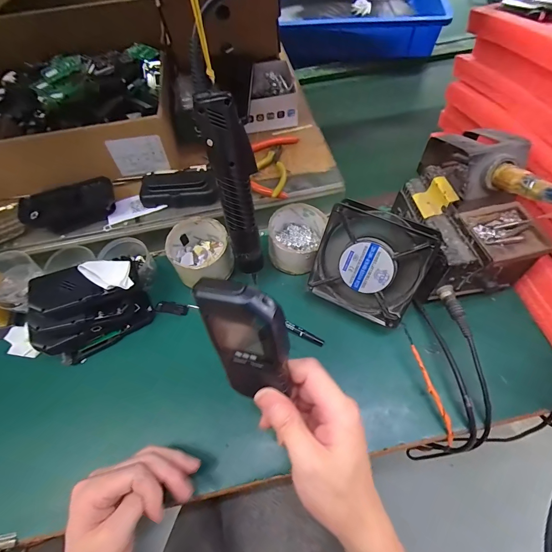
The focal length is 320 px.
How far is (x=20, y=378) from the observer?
1.354ft

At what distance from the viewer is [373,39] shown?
2.255 feet

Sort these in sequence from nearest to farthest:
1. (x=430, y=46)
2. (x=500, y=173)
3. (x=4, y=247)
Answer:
(x=500, y=173) → (x=4, y=247) → (x=430, y=46)

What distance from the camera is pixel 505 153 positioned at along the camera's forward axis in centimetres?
32.4

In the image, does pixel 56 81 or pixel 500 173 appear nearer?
pixel 500 173

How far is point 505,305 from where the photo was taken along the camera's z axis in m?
0.415

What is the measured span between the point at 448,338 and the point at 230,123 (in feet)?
1.153

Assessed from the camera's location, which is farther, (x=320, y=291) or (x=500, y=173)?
(x=320, y=291)

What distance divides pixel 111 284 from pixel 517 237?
1.482 ft

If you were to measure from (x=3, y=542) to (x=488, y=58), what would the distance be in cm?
77.8

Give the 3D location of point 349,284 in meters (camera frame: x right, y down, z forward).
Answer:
(0.088, 0.010, 0.387)

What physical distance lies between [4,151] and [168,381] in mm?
410

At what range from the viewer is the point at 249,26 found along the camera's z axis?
49.3 centimetres

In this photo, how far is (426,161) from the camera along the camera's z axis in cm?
40.5

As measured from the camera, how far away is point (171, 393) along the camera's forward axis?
556 millimetres

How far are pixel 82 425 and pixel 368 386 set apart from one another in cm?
41.2

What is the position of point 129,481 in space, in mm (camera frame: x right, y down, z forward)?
(-126, 177, 277)

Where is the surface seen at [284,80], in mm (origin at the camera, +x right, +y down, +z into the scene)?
(14, -302, 500)

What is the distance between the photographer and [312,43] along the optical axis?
2.268 feet

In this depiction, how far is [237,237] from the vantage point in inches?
14.97

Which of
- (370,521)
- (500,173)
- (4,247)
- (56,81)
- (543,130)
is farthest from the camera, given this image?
(56,81)

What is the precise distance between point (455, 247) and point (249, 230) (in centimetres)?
23.0

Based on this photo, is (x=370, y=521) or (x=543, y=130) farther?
(x=543, y=130)
